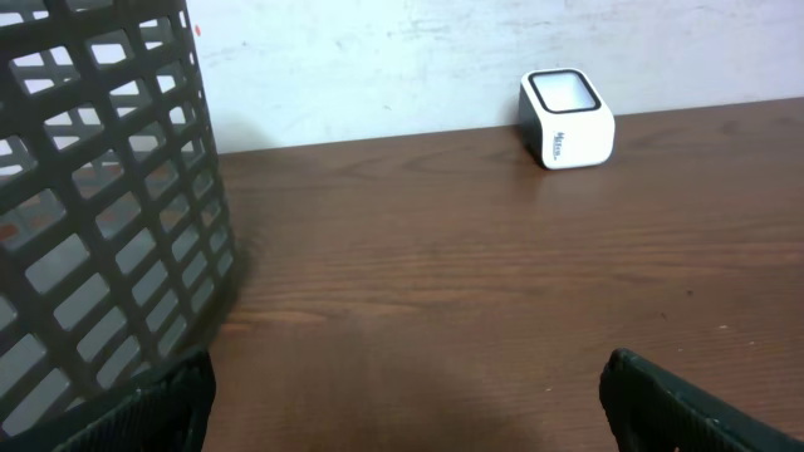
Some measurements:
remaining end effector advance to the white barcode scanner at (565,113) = 15.5 in
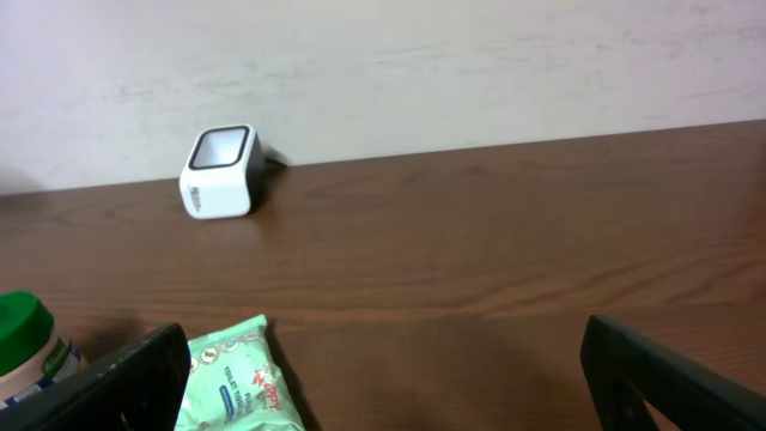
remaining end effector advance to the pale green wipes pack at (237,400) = 3.9 in
